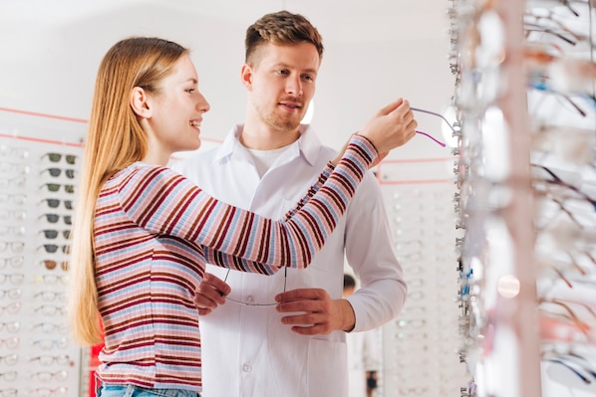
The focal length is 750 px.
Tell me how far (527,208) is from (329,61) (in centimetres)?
445

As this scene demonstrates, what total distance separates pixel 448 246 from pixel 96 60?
2209 millimetres

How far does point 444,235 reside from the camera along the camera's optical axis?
4.40m

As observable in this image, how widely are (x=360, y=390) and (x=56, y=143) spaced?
211cm

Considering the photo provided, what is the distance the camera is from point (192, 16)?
4.33 metres

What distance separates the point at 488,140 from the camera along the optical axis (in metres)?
0.55

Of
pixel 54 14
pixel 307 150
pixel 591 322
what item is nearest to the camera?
pixel 591 322

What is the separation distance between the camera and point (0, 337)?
3.23 metres

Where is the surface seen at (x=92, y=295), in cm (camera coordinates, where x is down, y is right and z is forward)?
(18, -38, 139)

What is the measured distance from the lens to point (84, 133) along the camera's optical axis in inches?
142

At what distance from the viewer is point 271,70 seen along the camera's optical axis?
215 cm

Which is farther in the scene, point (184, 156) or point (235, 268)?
point (184, 156)

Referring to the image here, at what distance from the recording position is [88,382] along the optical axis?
340cm

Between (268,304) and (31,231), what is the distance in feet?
6.33

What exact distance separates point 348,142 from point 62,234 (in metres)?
2.29

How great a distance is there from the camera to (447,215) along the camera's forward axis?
4.38 meters

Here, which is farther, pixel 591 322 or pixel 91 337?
pixel 91 337

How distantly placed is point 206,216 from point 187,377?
287 millimetres

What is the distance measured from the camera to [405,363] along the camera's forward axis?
421 cm

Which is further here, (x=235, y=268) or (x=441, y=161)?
(x=441, y=161)

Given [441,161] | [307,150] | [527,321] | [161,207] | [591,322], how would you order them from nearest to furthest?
1. [527,321]
2. [591,322]
3. [161,207]
4. [307,150]
5. [441,161]

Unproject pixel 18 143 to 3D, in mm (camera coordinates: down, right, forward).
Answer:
(-248, -1267, 3413)

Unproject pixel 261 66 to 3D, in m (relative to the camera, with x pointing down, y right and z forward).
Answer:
(-0.38, -0.11, 2.19)
